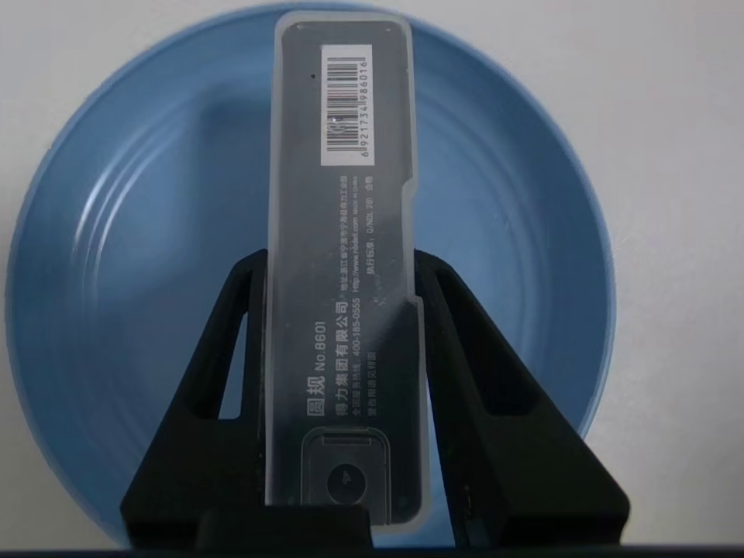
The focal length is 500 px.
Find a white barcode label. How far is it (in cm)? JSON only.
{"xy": [346, 105], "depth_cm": 11.6}
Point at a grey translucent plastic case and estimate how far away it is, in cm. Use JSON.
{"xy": [343, 256], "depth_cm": 11.1}
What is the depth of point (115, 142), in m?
0.186
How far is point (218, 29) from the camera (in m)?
0.181
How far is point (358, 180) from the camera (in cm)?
11.3
